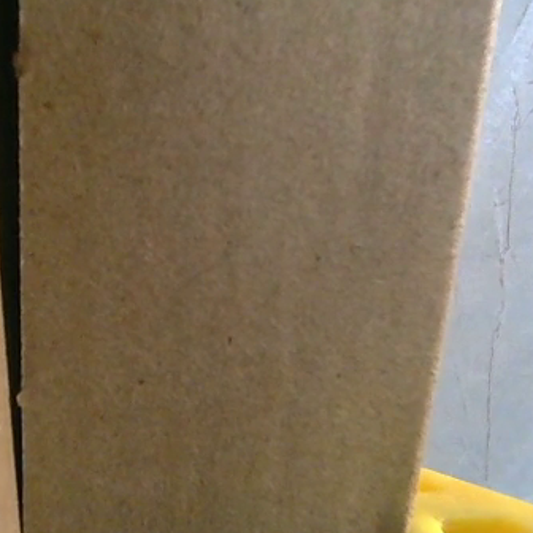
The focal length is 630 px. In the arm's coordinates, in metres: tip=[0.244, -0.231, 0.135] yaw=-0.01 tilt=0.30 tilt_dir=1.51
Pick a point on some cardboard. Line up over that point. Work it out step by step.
Cardboard: pixel (256, 53)
Going straight down, the gripper lands at: (201, 490)
Offset right in the image ≈ 0.004 m
Offset up in the image ≈ 0.058 m
Image right, in the arm's axes = (cos(yaw), sin(yaw)) = (cos(-0.01), sin(-0.01)) = (1.000, -0.010)
Image up, in the arm's axes = (-sin(yaw), cos(yaw)) = (0.010, 1.000)
Move = offset right * image right + offset up * image up = 0.004 * (1.000, -0.010) + 0.058 * (0.010, 1.000) = (0.005, 0.058) m
New position = tip + move = (0.244, -0.231) + (0.005, 0.058) = (0.249, -0.173) m
Length of the move = sqrt(0.005^2 + 0.058^2) = 0.058 m
Already lined up (within 0.02 m)? 0.058 >= 0.02, so no
